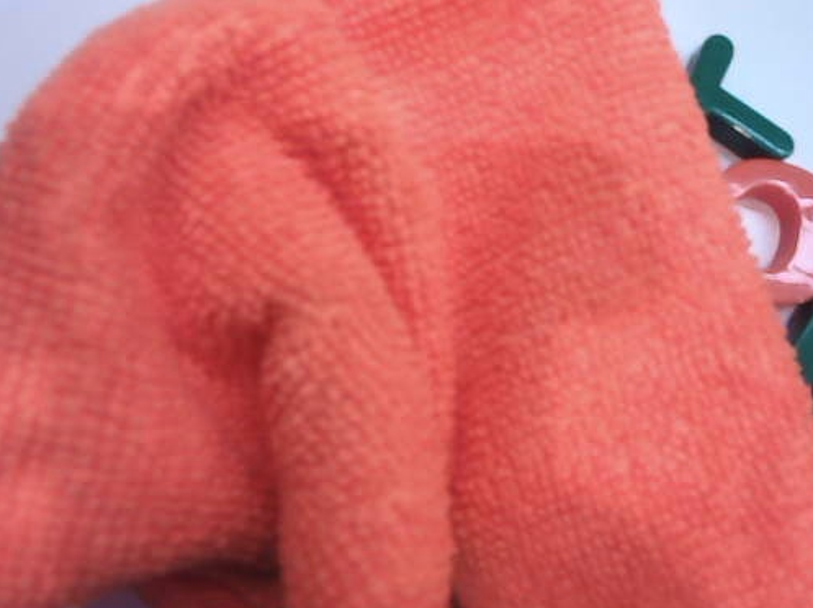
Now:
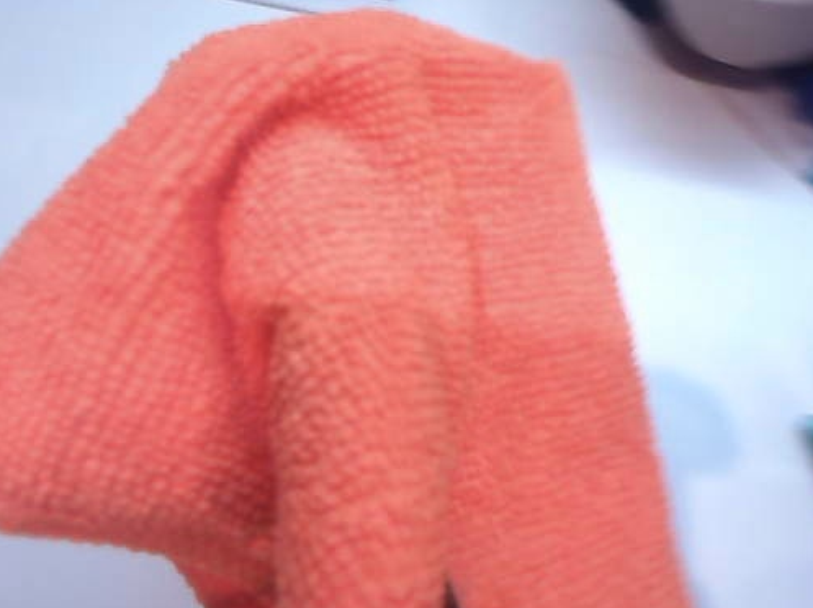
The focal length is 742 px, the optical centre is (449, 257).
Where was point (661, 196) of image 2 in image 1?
out of view
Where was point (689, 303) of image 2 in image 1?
out of view
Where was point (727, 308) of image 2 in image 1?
out of view
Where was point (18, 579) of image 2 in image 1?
out of view
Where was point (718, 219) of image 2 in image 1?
out of view
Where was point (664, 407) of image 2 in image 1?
out of view
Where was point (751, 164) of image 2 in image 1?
out of view
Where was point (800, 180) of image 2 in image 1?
out of view
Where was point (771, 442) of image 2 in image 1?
out of view
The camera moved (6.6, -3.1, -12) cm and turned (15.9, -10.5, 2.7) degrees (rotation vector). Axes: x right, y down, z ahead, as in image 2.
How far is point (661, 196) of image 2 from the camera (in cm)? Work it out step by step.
Match in image 1: out of view, so can't triangulate
Estimated depth ≈ 24.9 cm
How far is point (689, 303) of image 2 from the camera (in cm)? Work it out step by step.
Match in image 1: out of view, so can't triangulate
Estimated depth ≈ 23.2 cm
